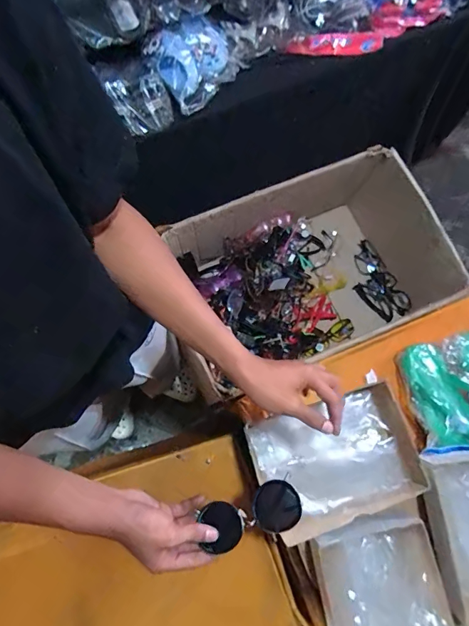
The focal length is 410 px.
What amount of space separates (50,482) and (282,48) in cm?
98.2

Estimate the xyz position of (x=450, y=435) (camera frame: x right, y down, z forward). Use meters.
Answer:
(0.364, 0.207, 0.682)

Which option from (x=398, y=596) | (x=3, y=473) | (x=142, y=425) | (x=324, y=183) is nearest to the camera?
(x=3, y=473)

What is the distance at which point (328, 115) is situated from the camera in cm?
94.4

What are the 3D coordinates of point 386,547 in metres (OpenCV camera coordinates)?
(0.211, 0.325, 0.562)

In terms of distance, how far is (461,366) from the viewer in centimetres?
73.0

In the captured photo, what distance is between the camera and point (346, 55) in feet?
2.933

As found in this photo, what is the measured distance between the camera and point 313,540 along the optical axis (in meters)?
0.570

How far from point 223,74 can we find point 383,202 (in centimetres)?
54.2

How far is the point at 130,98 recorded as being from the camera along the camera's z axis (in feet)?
2.781

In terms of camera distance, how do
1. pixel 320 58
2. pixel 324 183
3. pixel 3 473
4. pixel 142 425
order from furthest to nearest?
pixel 142 425 > pixel 324 183 > pixel 320 58 > pixel 3 473

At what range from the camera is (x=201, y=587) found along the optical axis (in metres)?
0.692

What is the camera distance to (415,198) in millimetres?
1063

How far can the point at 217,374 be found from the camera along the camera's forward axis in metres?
0.749

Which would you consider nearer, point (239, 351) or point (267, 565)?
point (239, 351)

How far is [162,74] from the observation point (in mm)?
844

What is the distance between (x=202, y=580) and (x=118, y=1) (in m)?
1.079

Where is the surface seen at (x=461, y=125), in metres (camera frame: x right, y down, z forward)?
(0.958, -0.793, 1.713)

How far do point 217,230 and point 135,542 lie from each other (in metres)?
0.603

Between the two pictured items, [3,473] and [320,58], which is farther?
[320,58]

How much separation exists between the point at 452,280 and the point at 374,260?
34.2 cm

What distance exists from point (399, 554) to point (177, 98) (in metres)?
0.914

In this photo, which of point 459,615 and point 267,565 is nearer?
point 459,615
